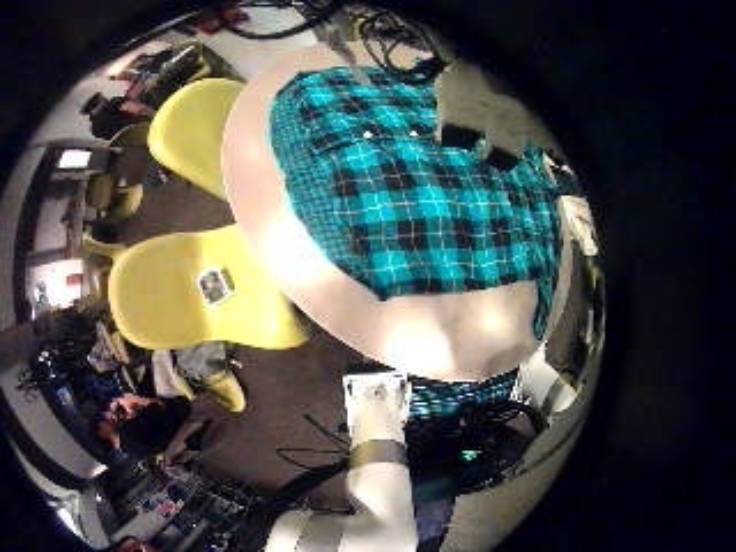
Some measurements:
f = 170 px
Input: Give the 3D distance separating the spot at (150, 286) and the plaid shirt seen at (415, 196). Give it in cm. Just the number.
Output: 81.8
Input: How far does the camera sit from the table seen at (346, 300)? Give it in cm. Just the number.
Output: 24.4
